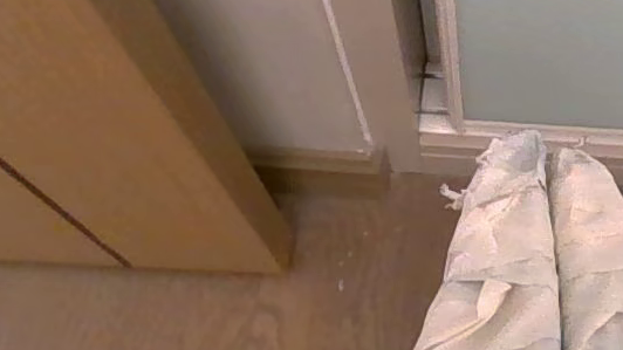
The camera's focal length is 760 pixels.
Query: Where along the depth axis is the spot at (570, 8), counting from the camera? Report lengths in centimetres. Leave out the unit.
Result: 54.4
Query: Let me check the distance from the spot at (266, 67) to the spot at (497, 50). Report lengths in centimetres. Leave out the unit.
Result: 18.8
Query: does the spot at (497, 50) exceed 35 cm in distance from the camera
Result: Yes.
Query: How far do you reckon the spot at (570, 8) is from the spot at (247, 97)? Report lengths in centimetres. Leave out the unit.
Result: 28.3
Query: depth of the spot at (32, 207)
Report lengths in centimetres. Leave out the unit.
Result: 65.6
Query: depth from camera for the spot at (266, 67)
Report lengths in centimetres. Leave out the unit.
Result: 63.3
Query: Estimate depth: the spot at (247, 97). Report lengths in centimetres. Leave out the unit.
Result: 67.7
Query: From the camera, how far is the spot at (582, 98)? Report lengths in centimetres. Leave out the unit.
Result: 65.4
